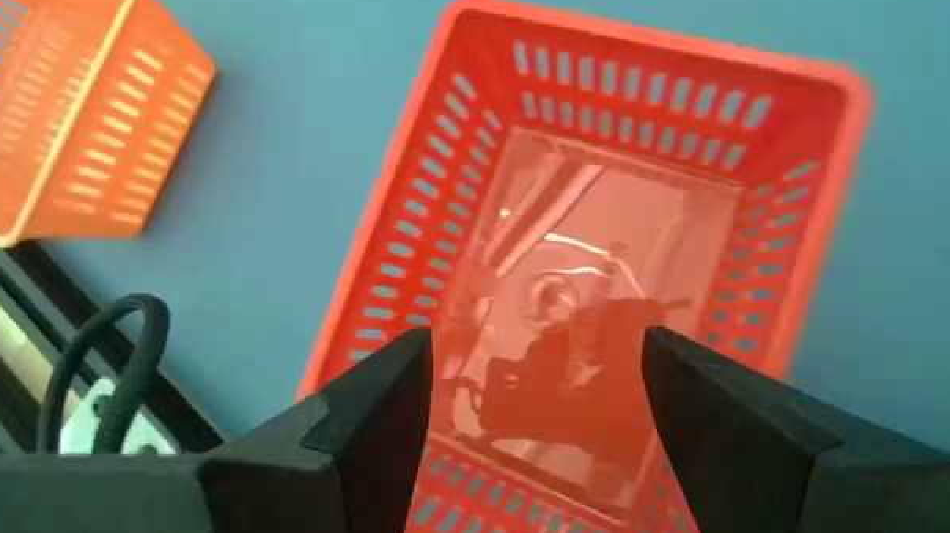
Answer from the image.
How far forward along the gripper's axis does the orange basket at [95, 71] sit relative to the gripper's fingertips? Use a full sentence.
The forward distance from the fingertips along the tool axis to the orange basket at [95, 71] is 9.9 centimetres.
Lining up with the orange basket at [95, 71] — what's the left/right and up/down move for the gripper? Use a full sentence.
The gripper is lined up with the orange basket at [95, 71] once it moves 15.2 centimetres to the left and 5.9 centimetres up.
